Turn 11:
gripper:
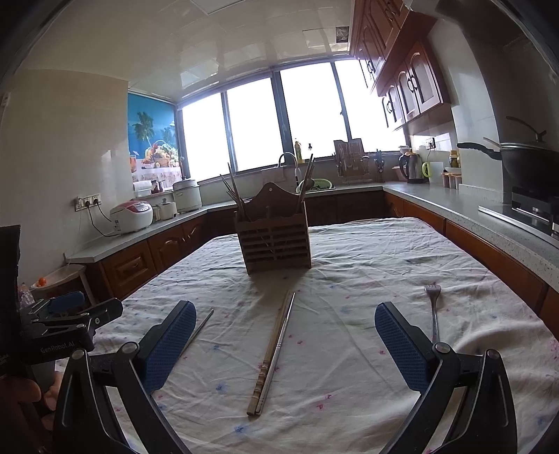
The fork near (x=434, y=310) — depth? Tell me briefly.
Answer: Somewhere near 22.7cm.
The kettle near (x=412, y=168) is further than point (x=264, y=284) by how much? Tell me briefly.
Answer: 93.9cm more distance.
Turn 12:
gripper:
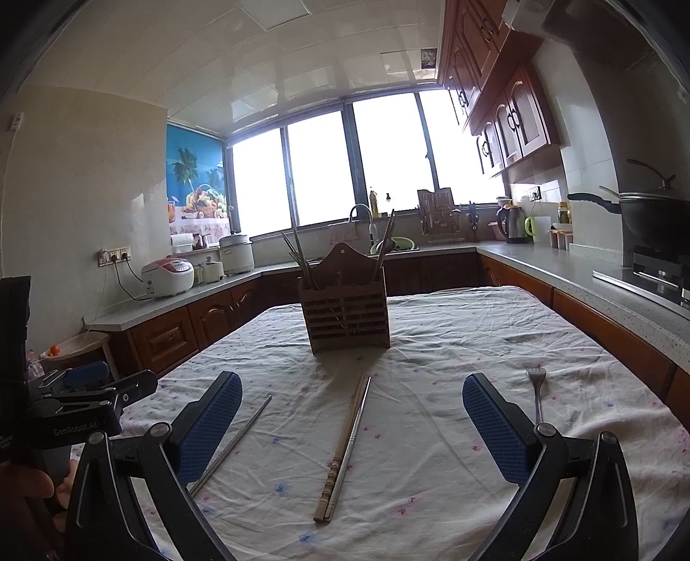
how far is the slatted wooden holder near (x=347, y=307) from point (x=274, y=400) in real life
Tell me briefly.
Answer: Best guess: 19.5cm.
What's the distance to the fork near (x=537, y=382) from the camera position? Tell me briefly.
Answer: Approximately 24.8cm.
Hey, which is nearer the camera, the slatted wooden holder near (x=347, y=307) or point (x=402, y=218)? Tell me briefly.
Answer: The slatted wooden holder near (x=347, y=307) is nearer.
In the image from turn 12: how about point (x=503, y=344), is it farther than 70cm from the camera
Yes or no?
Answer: No.
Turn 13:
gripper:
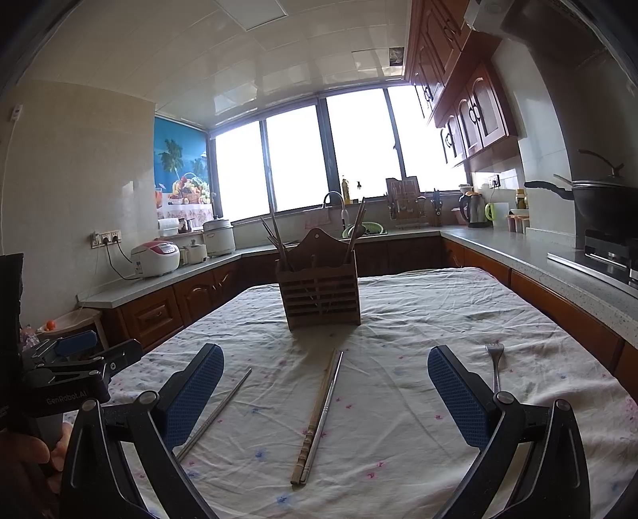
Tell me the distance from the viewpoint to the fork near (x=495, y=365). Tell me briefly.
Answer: I'd say 23.9cm.
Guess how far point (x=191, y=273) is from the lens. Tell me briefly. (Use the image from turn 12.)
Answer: It's roughly 134.7cm from the lens.
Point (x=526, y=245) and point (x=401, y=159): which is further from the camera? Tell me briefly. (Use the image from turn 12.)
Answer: Point (x=401, y=159) is further away.
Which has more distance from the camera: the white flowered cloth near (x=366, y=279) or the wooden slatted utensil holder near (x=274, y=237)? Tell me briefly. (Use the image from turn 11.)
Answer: Farther: the wooden slatted utensil holder
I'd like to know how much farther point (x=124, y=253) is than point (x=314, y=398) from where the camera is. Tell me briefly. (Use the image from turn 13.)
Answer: It's 99.9cm farther away.
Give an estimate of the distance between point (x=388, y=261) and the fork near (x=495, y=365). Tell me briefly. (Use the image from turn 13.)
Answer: The distance is about 133.9cm.
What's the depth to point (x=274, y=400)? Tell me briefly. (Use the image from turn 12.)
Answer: It's about 33.1cm away.
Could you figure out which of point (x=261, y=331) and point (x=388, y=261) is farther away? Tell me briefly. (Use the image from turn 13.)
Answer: Point (x=388, y=261).
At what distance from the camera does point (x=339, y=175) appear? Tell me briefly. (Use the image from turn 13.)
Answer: It's roughly 223.1cm from the lens.
